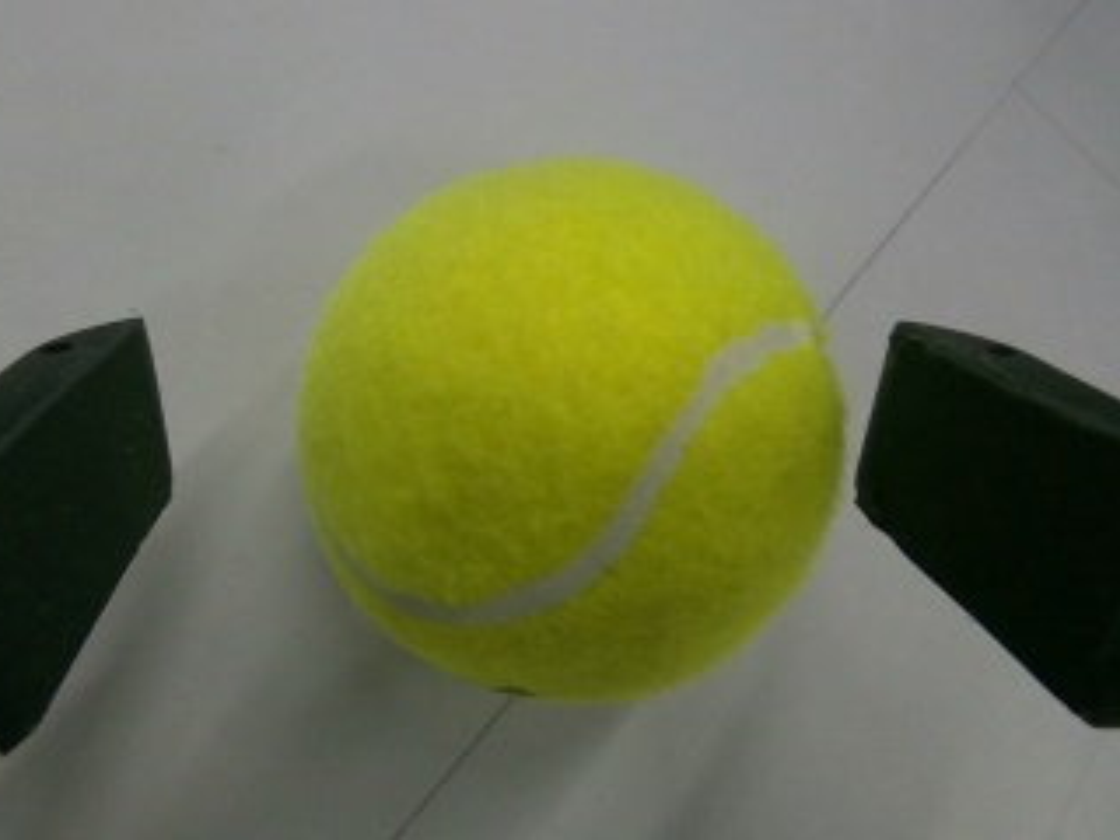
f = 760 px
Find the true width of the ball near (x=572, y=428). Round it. It's about 0.06m across.
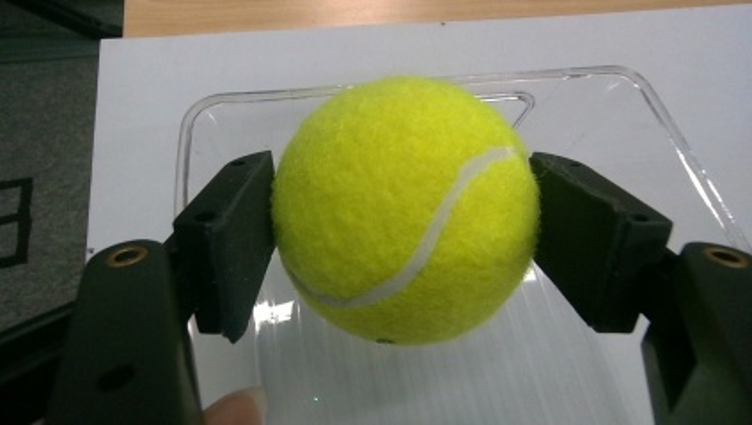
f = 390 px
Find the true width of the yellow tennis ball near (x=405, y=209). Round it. It's about 0.07m across.
